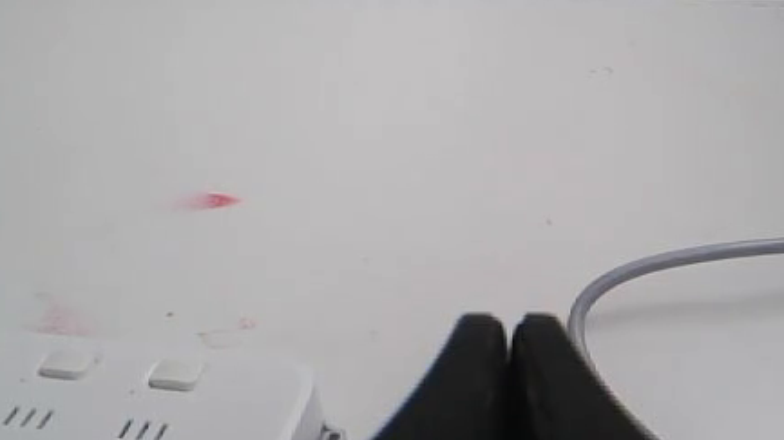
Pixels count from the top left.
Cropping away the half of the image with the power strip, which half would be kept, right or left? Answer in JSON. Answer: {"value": "right"}
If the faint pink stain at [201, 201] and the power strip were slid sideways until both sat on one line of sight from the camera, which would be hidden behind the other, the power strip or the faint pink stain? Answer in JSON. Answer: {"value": "the faint pink stain"}
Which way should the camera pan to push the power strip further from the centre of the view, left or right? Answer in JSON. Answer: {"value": "right"}
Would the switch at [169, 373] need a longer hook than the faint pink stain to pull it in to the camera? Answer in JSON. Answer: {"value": "no"}
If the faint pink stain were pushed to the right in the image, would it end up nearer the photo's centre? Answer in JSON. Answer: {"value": "yes"}
